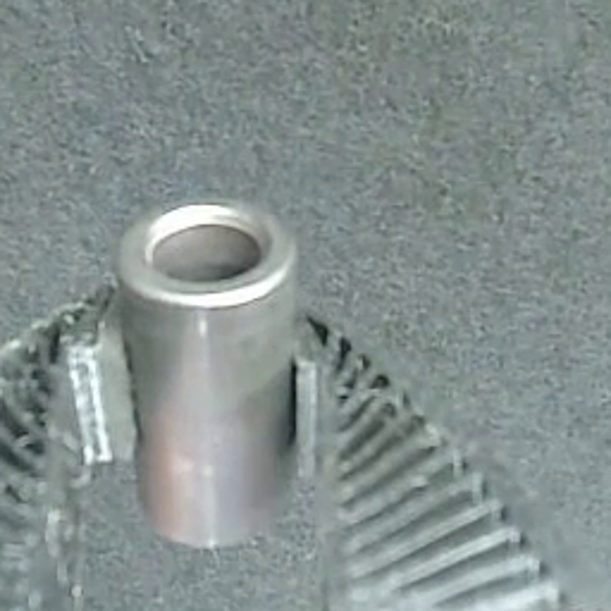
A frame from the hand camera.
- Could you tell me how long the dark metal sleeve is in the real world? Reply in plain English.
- Somewhere around 41 mm.
